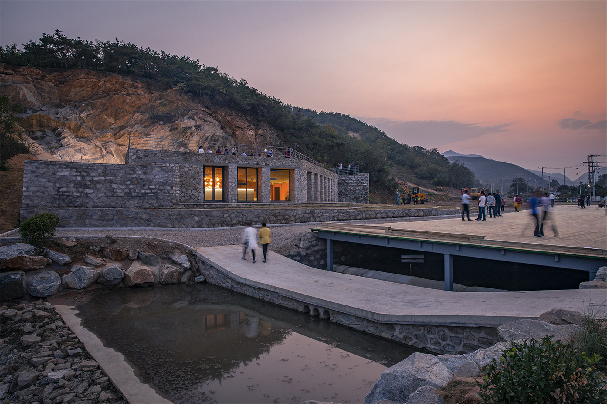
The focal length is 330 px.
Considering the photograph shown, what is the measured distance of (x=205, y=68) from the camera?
55688mm

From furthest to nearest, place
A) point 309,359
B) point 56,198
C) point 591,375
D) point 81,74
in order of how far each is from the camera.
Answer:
point 81,74 → point 56,198 → point 309,359 → point 591,375

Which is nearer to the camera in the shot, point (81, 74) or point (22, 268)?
point (22, 268)

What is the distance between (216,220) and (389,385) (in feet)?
50.4

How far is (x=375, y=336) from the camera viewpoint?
8141 mm

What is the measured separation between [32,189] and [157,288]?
10737mm

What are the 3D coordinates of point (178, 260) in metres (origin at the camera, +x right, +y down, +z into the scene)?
(-5.24, 2.44, 13.73)

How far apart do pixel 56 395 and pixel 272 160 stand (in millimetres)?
24925

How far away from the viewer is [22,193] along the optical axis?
17.7 metres

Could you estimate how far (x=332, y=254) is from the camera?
48.2 feet

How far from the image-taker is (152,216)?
685 inches

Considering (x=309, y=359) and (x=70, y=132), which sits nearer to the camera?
(x=309, y=359)

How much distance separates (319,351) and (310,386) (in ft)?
4.88

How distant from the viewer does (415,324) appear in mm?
7488

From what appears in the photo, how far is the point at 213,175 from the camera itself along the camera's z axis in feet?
91.6

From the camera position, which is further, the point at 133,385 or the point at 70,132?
the point at 70,132

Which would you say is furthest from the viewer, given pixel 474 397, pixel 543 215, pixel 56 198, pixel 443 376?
pixel 56 198

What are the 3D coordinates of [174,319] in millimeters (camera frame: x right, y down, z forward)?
(-3904, 3547, 9898)

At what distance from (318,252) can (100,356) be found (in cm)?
948

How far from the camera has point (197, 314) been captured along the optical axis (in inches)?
406

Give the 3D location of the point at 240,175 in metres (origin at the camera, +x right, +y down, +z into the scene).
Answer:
(-5.62, -2.37, 29.27)

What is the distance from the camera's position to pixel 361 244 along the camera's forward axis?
17.1 m

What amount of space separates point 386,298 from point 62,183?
61.2 feet
